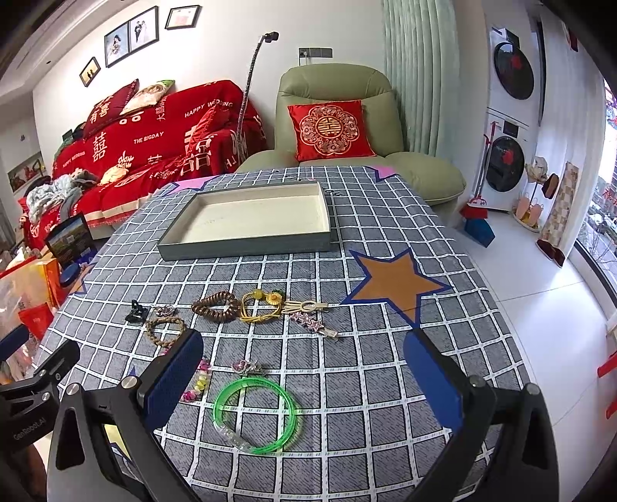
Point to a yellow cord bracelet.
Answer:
(262, 306)

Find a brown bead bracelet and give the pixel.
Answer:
(215,305)

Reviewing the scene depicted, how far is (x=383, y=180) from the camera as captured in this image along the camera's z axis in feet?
1.93

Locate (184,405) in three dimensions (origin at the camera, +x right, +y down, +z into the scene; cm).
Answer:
(-11.9, 14.3, 18.6)

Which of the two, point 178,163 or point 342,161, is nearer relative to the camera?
point 342,161

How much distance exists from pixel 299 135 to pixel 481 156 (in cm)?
113.7

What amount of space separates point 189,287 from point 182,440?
212mm

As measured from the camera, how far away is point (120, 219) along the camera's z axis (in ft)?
3.79

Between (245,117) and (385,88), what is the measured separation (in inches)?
37.71

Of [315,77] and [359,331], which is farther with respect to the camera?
[315,77]

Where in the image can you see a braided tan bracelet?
[165, 329]

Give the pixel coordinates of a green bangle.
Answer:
(257,413)

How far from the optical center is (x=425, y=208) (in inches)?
18.00

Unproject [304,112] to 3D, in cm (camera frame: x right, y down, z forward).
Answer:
(1.2, -80.8, 108.8)

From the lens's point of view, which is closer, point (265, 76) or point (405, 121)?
point (405, 121)

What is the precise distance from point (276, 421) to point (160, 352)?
159 mm

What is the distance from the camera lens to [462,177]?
0.79m

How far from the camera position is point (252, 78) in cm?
137.2

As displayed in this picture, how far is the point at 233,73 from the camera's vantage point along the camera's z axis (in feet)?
4.40

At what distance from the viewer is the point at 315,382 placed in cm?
20.9

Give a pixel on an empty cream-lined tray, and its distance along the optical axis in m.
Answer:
(246, 247), 0.349 m

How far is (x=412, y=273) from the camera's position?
31.4 cm
